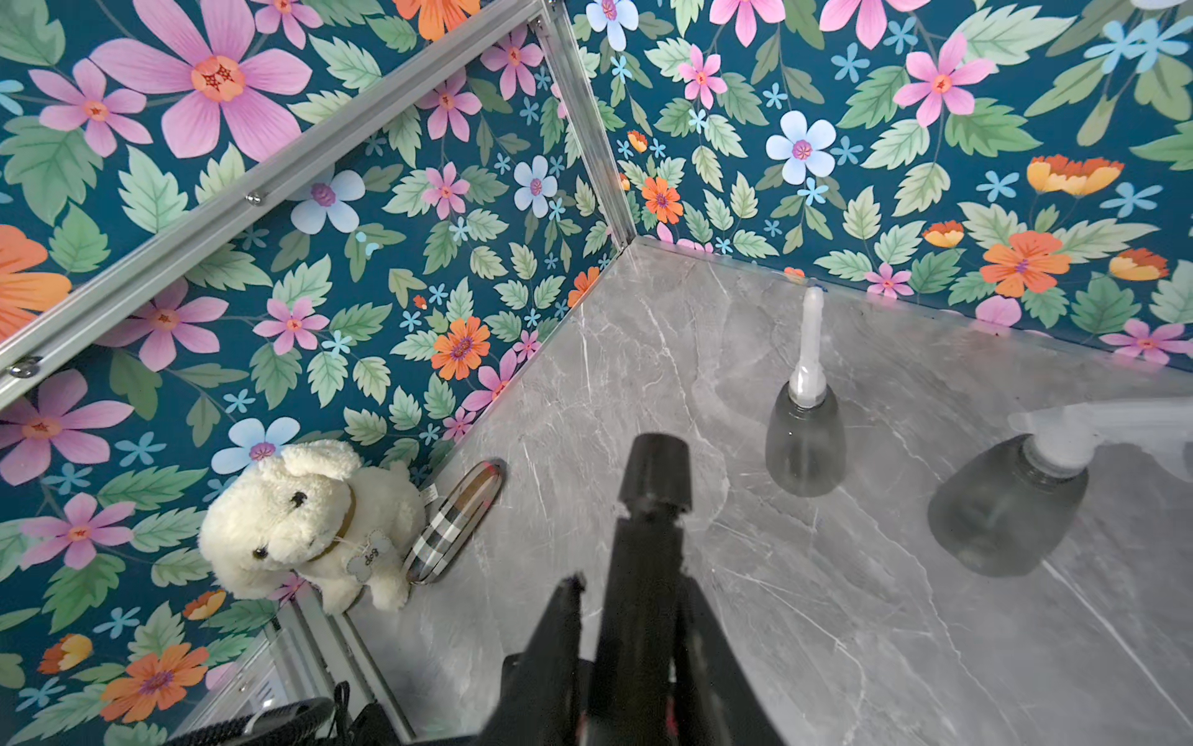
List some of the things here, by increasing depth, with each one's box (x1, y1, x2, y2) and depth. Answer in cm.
- gray squeeze bottle: [928, 398, 1193, 577], 32.4 cm
- gray squeeze bottle: [766, 287, 846, 497], 40.3 cm
- white plush dog: [198, 440, 426, 614], 44.2 cm
- plaid fabric case: [404, 462, 504, 584], 54.0 cm

